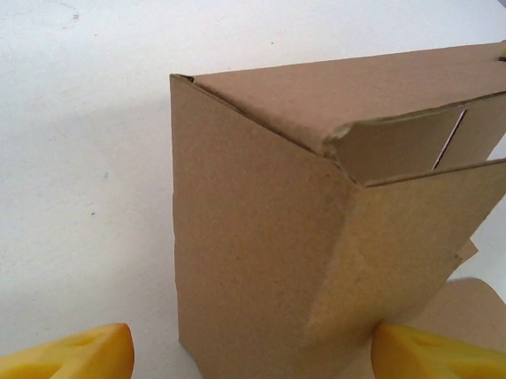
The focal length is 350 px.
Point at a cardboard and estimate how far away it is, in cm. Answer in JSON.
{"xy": [332, 202], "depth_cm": 5.2}
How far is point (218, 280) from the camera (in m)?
0.088
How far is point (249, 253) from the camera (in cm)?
7.3
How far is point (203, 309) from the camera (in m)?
0.102
